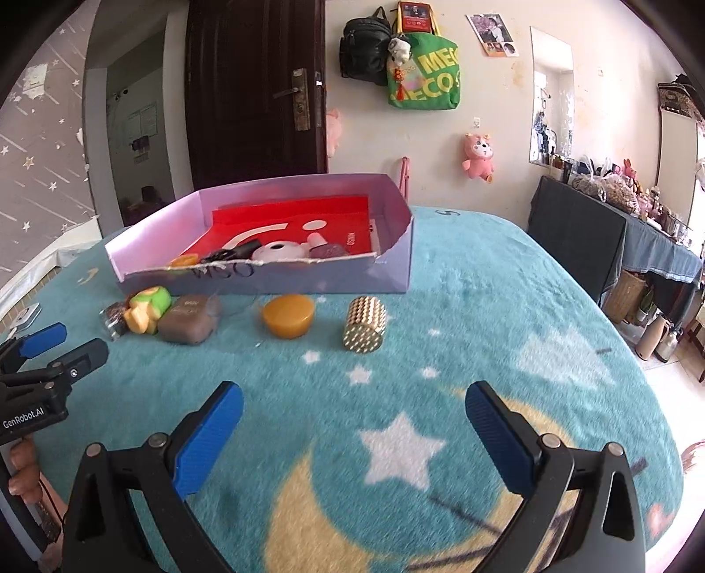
1. Camera-frame coordinates of the gold studded cylinder (x right, y down, z forward), in inches?
(0.3, 0.4, 6.3)
